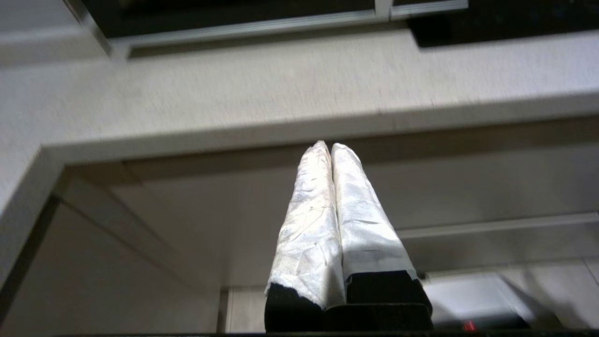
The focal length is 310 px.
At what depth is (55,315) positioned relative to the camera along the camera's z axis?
384 millimetres

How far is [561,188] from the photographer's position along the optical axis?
0.517 metres

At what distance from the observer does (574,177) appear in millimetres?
487

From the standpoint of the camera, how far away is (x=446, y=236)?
0.630 metres

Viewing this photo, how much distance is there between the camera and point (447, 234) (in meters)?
0.626

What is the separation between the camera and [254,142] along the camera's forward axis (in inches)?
15.09

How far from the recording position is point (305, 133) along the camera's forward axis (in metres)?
0.373

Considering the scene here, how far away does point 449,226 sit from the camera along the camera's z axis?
0.628m

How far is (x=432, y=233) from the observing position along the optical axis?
62.8 centimetres
